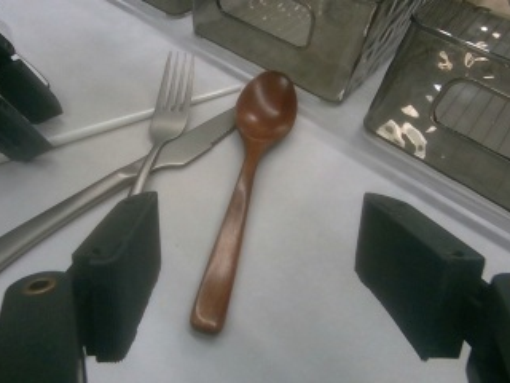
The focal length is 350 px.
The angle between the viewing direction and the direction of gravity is 37 degrees.
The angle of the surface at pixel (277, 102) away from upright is 73 degrees.
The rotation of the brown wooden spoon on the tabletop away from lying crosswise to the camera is 75 degrees.
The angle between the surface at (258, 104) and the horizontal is 17 degrees.
